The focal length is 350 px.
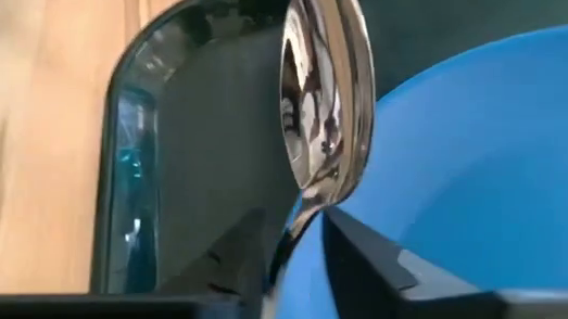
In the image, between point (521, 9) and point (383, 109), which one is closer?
point (383, 109)

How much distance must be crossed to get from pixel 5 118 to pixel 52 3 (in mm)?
110

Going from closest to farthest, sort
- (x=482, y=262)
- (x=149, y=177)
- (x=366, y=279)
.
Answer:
(x=366, y=279) < (x=482, y=262) < (x=149, y=177)

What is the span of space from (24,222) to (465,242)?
21.6 cm

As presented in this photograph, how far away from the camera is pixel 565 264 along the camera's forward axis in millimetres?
126

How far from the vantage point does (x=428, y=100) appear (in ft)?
0.488

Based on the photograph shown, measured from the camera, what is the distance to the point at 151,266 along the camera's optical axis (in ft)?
0.513

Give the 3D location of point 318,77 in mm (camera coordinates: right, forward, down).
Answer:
(8, 87, -20)

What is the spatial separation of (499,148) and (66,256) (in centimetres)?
20.4

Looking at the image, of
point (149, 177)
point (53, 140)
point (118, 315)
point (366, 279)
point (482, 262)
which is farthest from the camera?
point (53, 140)

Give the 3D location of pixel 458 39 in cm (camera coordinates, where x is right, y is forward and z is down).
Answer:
(8.5, 17.7, -5.9)

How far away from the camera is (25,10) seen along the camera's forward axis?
0.911ft

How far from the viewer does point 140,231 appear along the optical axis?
0.523 ft

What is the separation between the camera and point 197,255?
156 mm

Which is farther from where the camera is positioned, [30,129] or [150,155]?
[30,129]

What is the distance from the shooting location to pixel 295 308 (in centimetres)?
12.3

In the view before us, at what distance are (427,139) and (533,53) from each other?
0.055 meters

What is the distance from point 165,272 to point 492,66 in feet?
0.541

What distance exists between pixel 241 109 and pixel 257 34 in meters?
0.052

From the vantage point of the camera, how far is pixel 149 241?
0.528 ft

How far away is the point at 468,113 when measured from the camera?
0.148 m

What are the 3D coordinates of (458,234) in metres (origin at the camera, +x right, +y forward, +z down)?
(0.066, 0.136, 0.028)

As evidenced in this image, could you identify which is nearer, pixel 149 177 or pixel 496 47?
pixel 496 47
